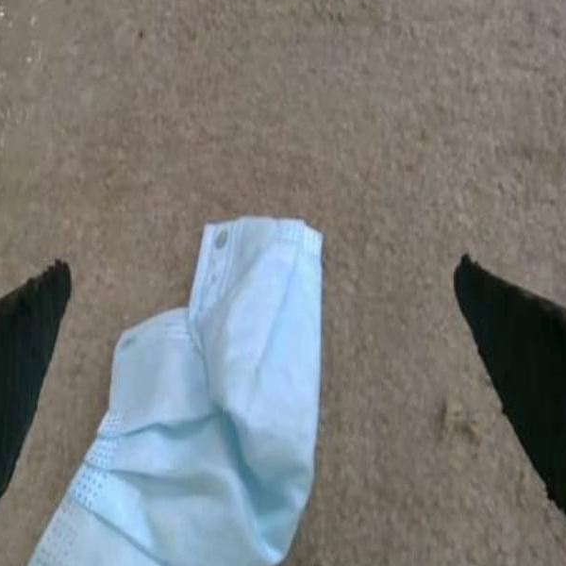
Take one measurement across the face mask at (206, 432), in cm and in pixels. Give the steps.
True size ~ 7.6 cm
Edges: (110, 393), (312, 475)
Apparent size = sqrt((312 - 110)**2 + (475 - 393)**2) = 218 px
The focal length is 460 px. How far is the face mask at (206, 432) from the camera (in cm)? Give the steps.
Depth = focal length * true size / apparent size = 460 * 7.6 / 218 = 16.0 cm
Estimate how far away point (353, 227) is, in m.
0.197
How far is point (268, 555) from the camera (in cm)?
14.2
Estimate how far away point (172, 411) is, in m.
0.157
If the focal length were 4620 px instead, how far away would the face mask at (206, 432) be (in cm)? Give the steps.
Depth = focal length * true size / apparent size = 4620 * 7.6 / 218 = 161.1 cm
